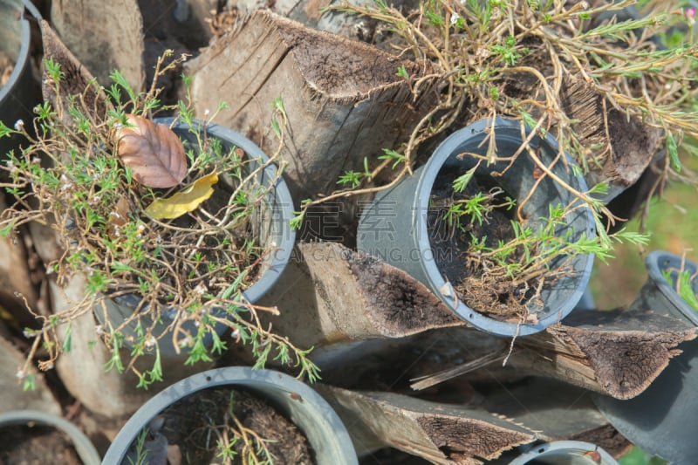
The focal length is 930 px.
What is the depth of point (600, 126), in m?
0.774
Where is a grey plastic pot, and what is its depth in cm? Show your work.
Pixel: (265, 387)
Opposite edges: (141, 406), (338, 417)
Size in pixels = sqrt((338 - 141)**2 + (417 - 406)**2) = 197 px
Real size ~ 15.7 cm
Depth = focal length * real size / size in pixels = 930 * 15.7 / 197 = 74.1 cm
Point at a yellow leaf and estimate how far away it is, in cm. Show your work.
Pixel: (183, 199)
Opposite edges: (152, 216), (217, 181)
Size in pixels = sqrt((217 - 152)**2 + (216 - 181)**2) = 74 px
Real size ~ 5.8 cm
Depth = focal length * real size / size in pixels = 930 * 5.8 / 74 = 72.9 cm
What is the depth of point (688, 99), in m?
0.864
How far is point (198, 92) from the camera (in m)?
0.799
